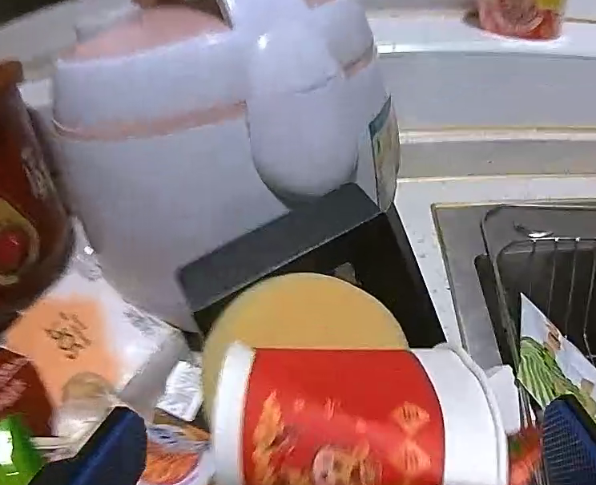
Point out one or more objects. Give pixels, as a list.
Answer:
- red-and-white paper cup (356,425)

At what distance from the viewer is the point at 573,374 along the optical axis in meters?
0.281

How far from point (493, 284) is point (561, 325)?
0.075 meters

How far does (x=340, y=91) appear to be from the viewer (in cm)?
22.0

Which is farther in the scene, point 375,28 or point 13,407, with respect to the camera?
point 375,28

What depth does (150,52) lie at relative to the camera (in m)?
0.197

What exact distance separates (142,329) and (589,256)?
0.335 metres

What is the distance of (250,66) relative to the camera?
198 millimetres

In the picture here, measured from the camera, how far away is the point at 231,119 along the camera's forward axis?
0.672 feet

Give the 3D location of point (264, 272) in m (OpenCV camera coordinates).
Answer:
(-0.013, 0.012, 0.196)

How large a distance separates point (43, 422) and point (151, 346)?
0.265ft

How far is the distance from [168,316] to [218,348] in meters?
0.098

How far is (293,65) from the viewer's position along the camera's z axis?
8.00 inches

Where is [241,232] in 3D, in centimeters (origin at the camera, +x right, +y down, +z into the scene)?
(-2.6, -0.5, 22.9)

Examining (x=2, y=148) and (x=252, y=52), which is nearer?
(x=252, y=52)

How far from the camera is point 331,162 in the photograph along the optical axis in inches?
8.81

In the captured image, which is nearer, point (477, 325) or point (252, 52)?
point (252, 52)

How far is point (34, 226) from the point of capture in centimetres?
34.4
